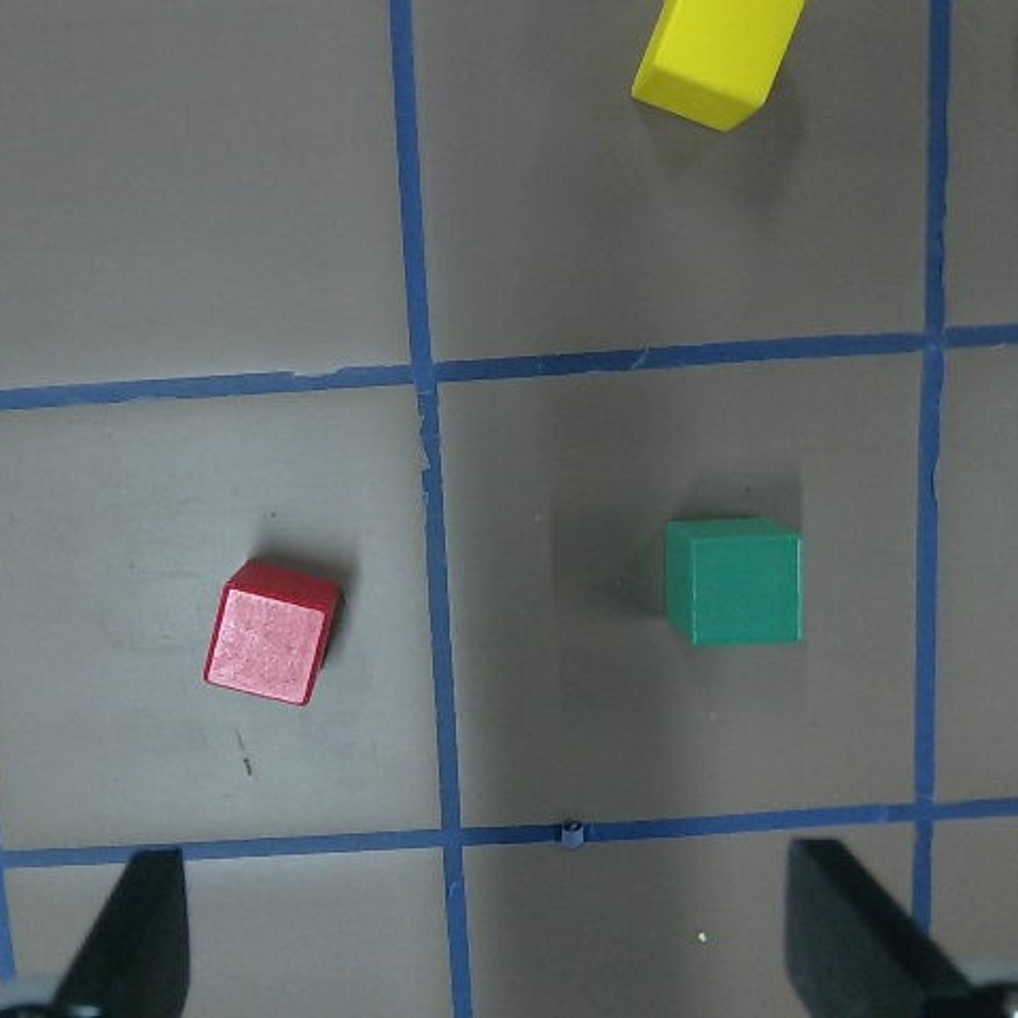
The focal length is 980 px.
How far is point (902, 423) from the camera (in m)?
0.473
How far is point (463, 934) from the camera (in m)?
0.519
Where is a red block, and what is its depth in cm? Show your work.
Position in the image: (276, 613)
Edge pixels: (254, 693), (288, 571)
Span in pixels = sqrt((288 - 254)^2 + (693 - 571)^2) = 127 px
Real span ≈ 6.1 cm
Distance = focal length * real span / span in pixels = 980 * 6.1 / 127 = 47.1 cm
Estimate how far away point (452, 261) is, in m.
0.466
